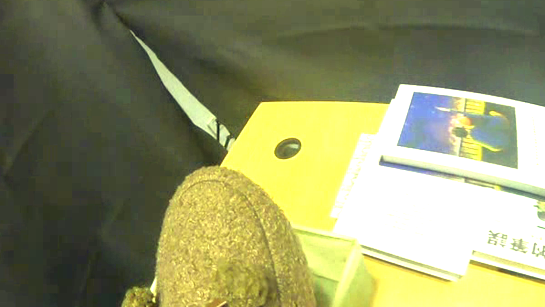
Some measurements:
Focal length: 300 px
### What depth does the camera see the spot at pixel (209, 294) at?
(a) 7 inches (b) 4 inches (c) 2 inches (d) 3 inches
b

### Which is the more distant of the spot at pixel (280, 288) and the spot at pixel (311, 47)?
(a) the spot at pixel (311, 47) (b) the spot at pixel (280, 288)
a

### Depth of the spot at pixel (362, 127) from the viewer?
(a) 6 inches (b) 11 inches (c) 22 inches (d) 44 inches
c

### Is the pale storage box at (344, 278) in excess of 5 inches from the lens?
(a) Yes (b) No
a

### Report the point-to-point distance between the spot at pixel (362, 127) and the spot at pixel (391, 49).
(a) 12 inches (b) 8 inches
b

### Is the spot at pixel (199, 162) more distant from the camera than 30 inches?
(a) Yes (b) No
a

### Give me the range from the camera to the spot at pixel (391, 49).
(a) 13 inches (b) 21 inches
b

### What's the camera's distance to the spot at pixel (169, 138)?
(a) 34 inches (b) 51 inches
a

